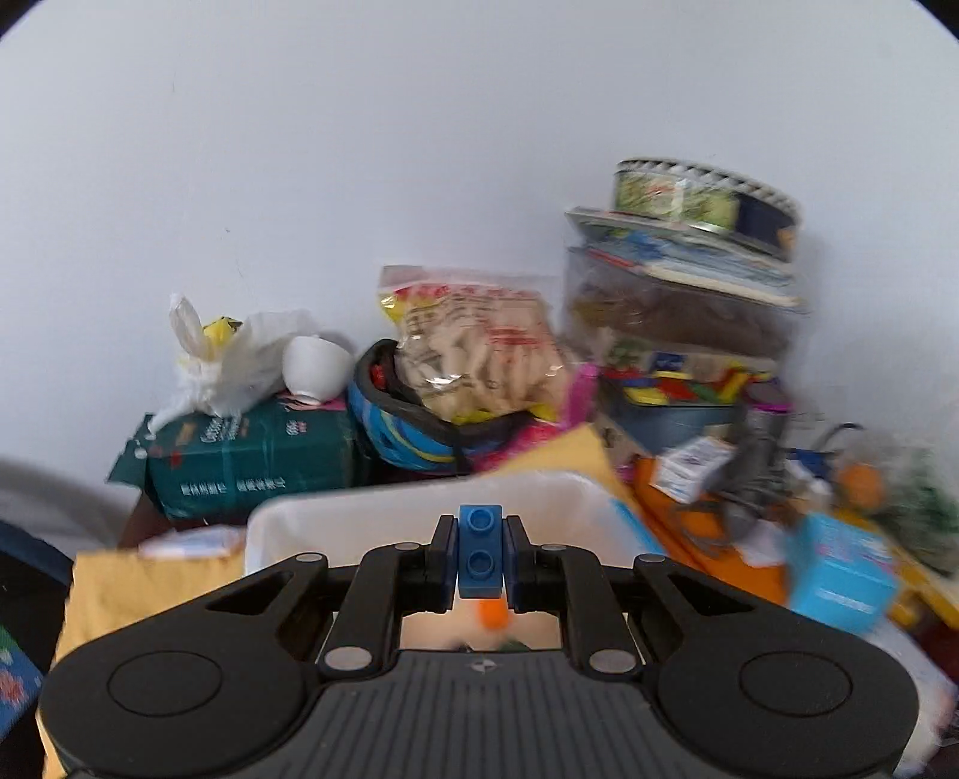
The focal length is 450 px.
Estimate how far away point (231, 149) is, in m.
0.43
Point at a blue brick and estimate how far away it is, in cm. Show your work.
Location: (480, 552)
Edges: (480, 504), (480, 599)
Size in pixels = 599 - 504 = 95 px
Physical size ≈ 2.8 cm
Distance from the camera = focal length · physical size / size in pixels = 450 · 2.8 / 95 = 13.3 cm
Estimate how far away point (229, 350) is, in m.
0.44
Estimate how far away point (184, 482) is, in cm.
43.2
